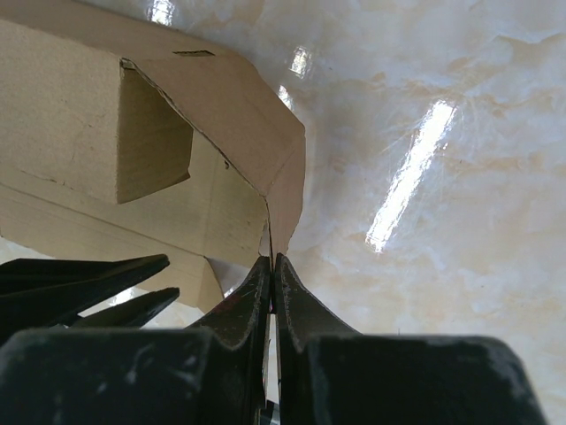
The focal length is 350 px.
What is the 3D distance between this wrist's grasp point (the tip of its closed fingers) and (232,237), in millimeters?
91

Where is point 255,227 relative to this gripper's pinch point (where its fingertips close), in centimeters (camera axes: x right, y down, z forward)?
(-1.4, -1.3, 7.7)

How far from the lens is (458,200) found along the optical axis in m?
0.199

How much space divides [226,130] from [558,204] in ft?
0.609

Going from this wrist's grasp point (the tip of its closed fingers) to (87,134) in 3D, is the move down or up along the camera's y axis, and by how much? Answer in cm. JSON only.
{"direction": "up", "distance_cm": 4.6}

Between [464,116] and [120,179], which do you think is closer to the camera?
[120,179]

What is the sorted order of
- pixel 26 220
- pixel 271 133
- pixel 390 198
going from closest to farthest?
1. pixel 271 133
2. pixel 390 198
3. pixel 26 220

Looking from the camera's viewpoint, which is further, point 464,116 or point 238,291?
point 464,116

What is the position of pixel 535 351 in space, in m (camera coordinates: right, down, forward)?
(0.167, 0.090, 0.227)

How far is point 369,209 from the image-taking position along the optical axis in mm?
212

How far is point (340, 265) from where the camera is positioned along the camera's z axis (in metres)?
0.232

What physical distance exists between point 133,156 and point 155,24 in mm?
118

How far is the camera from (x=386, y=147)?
196mm

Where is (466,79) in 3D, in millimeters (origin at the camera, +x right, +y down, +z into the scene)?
(93, -69, 174)

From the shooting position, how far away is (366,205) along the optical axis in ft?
0.694

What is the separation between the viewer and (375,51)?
0.178 metres

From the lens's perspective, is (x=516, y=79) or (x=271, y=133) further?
(x=516, y=79)

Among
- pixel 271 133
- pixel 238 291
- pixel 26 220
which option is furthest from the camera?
pixel 26 220

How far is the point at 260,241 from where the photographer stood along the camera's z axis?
0.229m

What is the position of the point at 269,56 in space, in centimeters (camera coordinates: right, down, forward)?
(-0.7, -8.7, 18.9)

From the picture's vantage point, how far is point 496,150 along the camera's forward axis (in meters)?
0.184

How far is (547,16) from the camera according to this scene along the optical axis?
0.158 m

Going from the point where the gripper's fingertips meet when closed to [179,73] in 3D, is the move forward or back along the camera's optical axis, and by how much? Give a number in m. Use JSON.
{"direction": "back", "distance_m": 0.034}

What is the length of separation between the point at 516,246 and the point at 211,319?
0.642 ft

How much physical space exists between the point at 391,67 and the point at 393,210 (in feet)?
0.263

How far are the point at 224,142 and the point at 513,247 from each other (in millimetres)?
184

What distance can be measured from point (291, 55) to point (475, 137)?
0.108 m
